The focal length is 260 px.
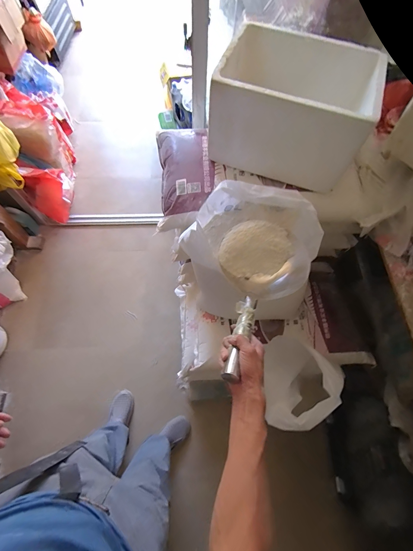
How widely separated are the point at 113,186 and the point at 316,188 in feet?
4.58

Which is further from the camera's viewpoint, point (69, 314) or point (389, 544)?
point (69, 314)

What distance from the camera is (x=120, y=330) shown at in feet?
5.03

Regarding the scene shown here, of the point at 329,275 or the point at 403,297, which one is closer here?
the point at 403,297

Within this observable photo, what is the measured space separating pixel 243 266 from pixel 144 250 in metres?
1.09

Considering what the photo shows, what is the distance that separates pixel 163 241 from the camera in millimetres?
1677

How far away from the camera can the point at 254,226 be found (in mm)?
722

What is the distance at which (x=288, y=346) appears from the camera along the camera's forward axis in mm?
1017

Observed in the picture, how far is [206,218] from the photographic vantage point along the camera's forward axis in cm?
65.8

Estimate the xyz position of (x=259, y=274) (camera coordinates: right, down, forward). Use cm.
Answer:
(14.8, -0.4, 73.5)

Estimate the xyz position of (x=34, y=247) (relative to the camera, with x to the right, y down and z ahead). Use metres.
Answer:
(-1.048, -0.172, 1.605)

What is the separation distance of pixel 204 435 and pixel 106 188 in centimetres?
160.9

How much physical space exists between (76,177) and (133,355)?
4.225 ft

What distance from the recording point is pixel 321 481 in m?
1.26

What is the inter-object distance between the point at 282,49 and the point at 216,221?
583mm

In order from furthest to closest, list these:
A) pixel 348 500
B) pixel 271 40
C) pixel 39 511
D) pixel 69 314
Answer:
1. pixel 69 314
2. pixel 348 500
3. pixel 271 40
4. pixel 39 511

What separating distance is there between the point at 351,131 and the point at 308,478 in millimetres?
1532

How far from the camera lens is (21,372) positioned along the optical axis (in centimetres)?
137.2

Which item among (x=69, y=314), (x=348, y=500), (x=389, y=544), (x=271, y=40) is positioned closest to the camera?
(x=271, y=40)

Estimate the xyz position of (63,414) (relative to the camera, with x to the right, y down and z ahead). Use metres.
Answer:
(-0.698, 0.680, 1.285)

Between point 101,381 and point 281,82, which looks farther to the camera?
point 101,381

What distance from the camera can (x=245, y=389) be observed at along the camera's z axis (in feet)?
1.59

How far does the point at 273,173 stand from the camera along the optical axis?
0.88 m
